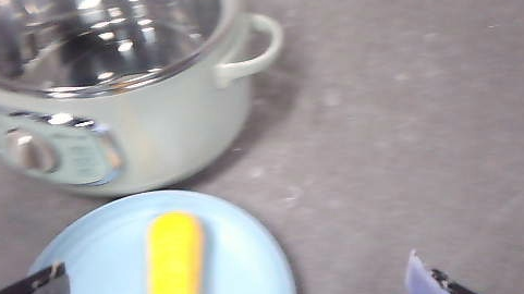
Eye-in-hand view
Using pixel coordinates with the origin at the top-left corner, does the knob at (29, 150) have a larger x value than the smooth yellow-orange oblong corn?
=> no
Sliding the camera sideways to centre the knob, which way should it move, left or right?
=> left
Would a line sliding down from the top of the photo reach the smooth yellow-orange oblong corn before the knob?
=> no
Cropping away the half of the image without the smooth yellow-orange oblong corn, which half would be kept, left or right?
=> left
